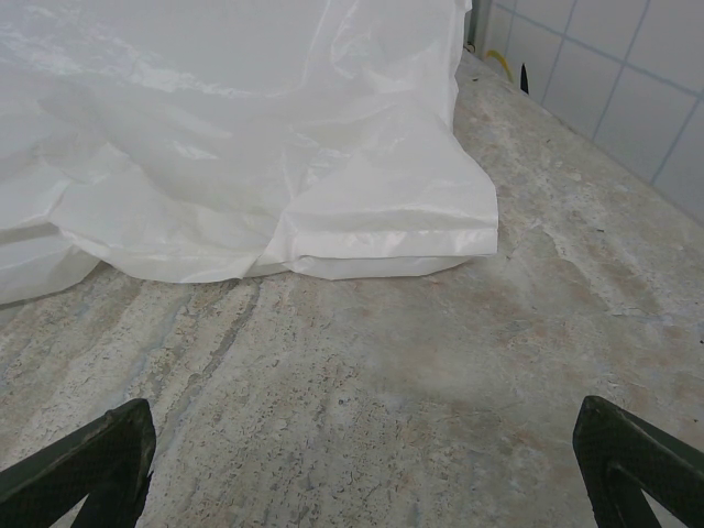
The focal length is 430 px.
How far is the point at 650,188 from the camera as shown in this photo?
0.809ft

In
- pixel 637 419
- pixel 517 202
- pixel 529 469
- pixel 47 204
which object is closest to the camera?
pixel 637 419

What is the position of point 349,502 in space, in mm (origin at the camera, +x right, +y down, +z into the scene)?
(-2, 72, 130)

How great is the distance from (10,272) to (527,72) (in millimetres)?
460

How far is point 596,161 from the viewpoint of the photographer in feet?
0.882

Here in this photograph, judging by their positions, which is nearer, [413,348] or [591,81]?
[413,348]

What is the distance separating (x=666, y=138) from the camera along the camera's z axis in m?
0.302

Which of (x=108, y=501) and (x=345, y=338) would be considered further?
(x=345, y=338)

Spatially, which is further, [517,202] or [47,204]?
[517,202]

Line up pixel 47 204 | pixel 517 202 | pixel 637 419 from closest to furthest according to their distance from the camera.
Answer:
1. pixel 637 419
2. pixel 47 204
3. pixel 517 202

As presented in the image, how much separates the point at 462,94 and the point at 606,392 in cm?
26.3

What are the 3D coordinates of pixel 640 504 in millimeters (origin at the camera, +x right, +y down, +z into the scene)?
(51, 43, 77)

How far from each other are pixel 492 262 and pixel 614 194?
0.327 feet

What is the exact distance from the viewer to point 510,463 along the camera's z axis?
0.137 m

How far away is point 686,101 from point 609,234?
0.480ft

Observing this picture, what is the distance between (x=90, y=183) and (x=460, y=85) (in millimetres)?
290

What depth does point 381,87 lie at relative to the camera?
0.719 ft

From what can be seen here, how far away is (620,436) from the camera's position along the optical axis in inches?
3.04

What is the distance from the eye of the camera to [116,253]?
17.0 cm

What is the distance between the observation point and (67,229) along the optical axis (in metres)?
0.166

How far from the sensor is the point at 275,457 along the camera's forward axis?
0.458 ft

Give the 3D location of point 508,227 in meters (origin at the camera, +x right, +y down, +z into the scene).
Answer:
(0.079, -0.019, 0.223)

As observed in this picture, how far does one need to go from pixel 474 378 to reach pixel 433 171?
0.283 feet
